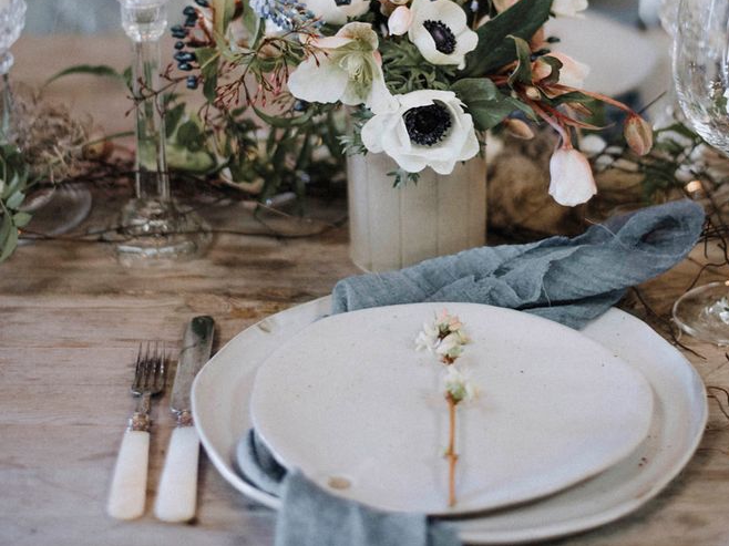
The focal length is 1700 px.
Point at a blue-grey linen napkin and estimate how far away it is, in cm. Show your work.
Location: (495, 284)
Edges: (276, 529), (688, 201)
Apparent size = sqrt((688 - 276)**2 + (529 - 201)**2) = 527 px
Real size ~ 30.5 cm
Distance = focal length * real size / apparent size = 1700 * 30.5 / 527 = 98.4 cm
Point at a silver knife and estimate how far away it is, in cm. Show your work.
Location: (185, 432)
Edges: (172, 521), (198, 317)
Apparent size = sqrt((198 - 172)**2 + (521 - 317)**2) = 206 px
Real size ~ 10.5 cm
Distance = focal length * real size / apparent size = 1700 * 10.5 / 206 = 86.7 cm
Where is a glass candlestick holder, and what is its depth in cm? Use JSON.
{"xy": [153, 186], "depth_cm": 110.0}
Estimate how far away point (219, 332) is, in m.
0.993
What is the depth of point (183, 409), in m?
0.898
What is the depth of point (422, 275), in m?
0.994
